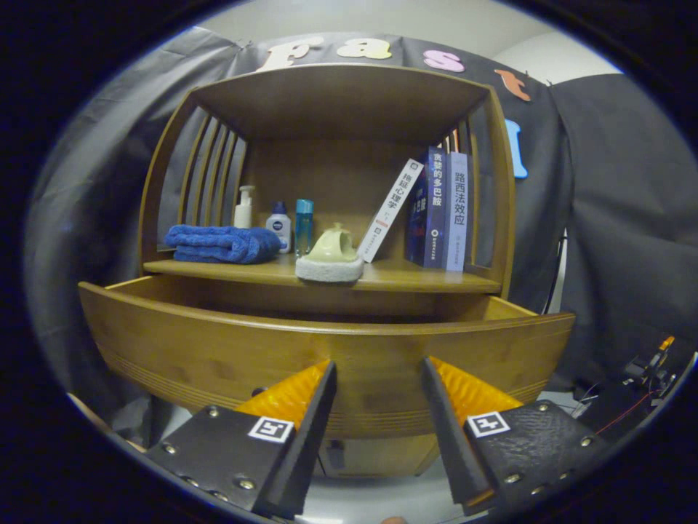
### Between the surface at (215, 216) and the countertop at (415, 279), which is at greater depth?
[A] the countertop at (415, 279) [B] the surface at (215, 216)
[B]

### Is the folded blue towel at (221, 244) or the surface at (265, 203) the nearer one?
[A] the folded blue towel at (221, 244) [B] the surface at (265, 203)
[A]

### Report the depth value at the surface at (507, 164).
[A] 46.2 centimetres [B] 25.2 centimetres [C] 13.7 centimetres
[B]

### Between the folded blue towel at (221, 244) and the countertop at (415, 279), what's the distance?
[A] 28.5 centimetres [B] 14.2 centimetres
[A]

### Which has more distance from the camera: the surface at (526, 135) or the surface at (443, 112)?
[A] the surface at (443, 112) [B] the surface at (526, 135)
[B]

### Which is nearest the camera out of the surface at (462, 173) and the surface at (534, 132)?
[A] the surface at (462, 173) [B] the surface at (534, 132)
[A]

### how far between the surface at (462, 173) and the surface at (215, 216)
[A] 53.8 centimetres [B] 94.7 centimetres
[A]

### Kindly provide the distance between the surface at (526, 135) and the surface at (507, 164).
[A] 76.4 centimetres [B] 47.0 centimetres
[A]

